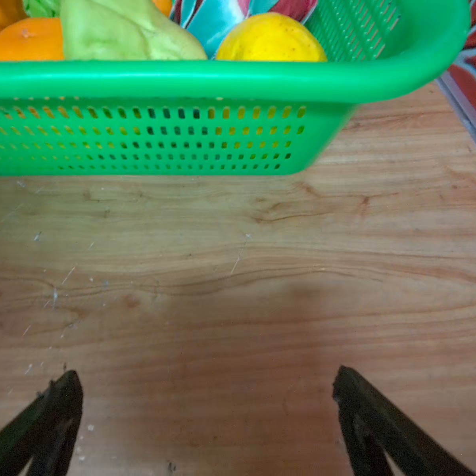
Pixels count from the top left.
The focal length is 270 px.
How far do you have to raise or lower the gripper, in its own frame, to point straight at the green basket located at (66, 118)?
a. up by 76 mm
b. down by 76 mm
a
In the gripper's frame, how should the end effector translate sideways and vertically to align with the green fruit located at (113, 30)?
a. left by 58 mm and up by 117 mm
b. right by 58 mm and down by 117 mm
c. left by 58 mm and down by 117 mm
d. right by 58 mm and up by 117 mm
a
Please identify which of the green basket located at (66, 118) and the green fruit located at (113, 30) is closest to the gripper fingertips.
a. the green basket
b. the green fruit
a
